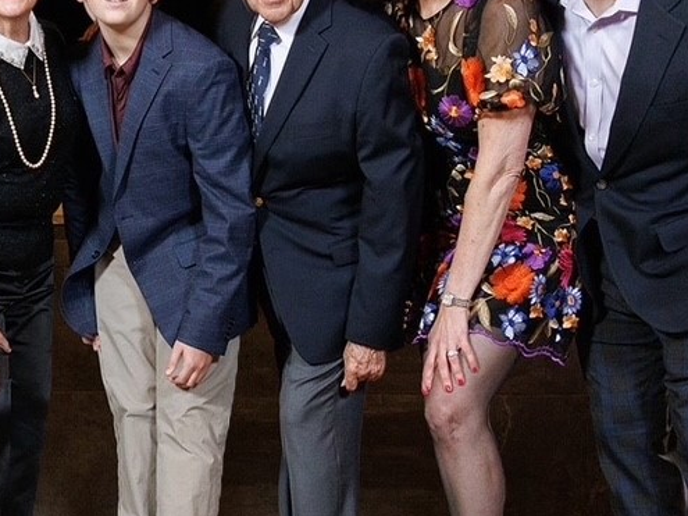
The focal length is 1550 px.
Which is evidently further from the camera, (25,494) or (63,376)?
(63,376)

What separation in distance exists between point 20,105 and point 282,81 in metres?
0.48

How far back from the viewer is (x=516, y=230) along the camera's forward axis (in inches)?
108

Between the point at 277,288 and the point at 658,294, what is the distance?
673mm

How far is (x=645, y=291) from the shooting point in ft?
8.59

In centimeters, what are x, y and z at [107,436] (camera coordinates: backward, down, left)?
(-434, 50, 67)

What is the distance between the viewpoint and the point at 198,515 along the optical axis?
113 inches

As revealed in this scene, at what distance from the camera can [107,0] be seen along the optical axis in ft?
9.19

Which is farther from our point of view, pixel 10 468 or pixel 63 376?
pixel 63 376

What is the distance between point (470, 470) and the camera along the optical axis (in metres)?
2.75

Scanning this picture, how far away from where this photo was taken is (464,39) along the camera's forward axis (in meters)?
2.67

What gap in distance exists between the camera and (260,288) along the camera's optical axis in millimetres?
3004

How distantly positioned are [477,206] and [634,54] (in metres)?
0.35

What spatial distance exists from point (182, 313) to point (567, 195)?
0.72m

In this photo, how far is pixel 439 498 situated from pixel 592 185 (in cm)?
202

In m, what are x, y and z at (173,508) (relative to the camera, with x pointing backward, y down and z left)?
(-2.88, 0.47, 0.32)

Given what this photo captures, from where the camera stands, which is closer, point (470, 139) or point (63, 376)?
point (470, 139)

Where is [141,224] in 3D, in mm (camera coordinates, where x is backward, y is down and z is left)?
(-2855, -62, 375)

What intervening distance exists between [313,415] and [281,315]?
191 millimetres

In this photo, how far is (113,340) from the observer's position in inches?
117

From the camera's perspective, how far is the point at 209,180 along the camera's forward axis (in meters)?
2.81
